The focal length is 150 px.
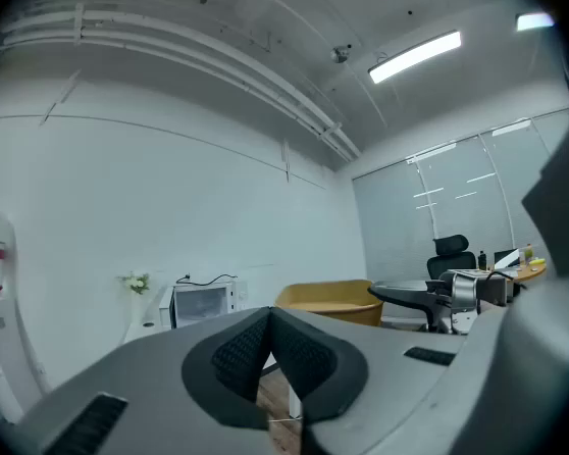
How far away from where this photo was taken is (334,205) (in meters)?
2.79

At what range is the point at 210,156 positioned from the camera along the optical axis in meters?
1.31

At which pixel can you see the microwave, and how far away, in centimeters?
[201,301], 77.5 centimeters

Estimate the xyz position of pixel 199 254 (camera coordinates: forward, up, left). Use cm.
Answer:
(109.3, -21.4, 66.4)

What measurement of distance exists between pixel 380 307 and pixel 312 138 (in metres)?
3.36

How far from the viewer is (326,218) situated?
247.6 centimetres

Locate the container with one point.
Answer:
(330, 299)

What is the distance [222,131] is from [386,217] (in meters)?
2.77

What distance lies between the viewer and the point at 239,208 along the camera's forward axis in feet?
4.66

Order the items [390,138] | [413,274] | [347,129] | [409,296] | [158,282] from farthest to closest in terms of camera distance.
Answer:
[347,129] → [390,138] → [413,274] → [158,282] → [409,296]

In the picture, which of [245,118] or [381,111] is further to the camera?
[381,111]

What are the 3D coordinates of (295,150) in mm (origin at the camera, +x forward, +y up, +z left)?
(2310, 1232, -181)

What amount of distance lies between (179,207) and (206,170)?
0.43 m

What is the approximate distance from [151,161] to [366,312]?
5.015 ft

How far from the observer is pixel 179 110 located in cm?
113.7

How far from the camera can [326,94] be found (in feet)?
7.84

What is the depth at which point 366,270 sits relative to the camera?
8.341 ft

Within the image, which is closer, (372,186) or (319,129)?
(319,129)

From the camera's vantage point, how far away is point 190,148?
1.18 meters
